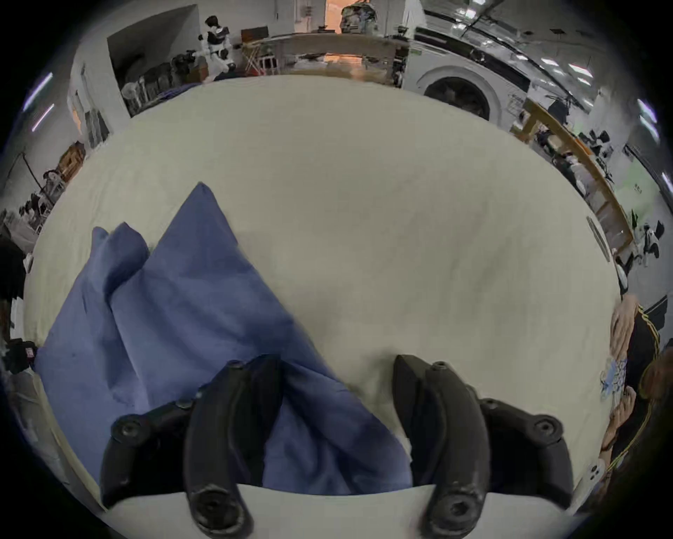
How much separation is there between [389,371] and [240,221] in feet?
0.496

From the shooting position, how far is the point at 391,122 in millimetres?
237

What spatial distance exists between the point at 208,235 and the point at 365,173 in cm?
14.9

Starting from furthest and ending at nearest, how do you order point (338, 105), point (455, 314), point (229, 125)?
1. point (338, 105)
2. point (229, 125)
3. point (455, 314)

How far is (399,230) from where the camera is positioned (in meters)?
0.144

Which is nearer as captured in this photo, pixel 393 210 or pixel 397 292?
pixel 397 292

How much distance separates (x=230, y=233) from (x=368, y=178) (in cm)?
12.8

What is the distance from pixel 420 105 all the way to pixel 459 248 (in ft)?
1.245

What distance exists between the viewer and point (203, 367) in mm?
155

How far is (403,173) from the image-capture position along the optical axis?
176 millimetres

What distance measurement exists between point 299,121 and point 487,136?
38.1cm

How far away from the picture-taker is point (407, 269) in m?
0.130

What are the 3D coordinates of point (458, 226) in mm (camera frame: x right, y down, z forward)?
(106, -38, 151)

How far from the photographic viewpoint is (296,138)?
199 mm

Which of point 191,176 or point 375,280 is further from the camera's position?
point 191,176

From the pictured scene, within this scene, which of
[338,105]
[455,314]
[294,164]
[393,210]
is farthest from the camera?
[338,105]

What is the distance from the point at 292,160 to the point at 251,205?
0.069 meters

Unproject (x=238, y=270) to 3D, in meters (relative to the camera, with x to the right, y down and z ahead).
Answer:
(-0.073, 0.001, 0.138)

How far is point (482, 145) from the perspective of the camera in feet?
0.804

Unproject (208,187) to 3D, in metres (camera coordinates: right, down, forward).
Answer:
(-0.125, -0.080, 0.158)

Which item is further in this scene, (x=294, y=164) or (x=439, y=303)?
(x=294, y=164)

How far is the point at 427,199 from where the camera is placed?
0.531 feet

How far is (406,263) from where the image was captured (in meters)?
0.132
